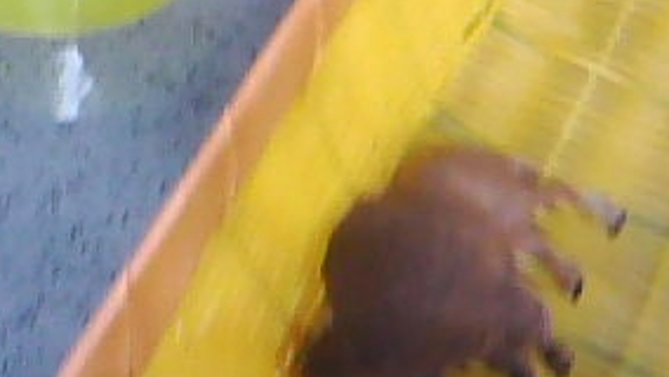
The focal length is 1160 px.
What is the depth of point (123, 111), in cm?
33.8
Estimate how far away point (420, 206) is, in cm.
27.6
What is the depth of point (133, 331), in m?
0.22
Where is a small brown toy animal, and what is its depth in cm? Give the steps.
Pixel: (429, 293)
Edges: (325, 254), (553, 337)
Size in the image = √((553 − 325)² + (337 − 254)²) = 243 px
Physical size ≈ 5.5 cm
Depth = focal length × physical size / size in the image = 1160 × 5.5 / 243 = 26.3 cm
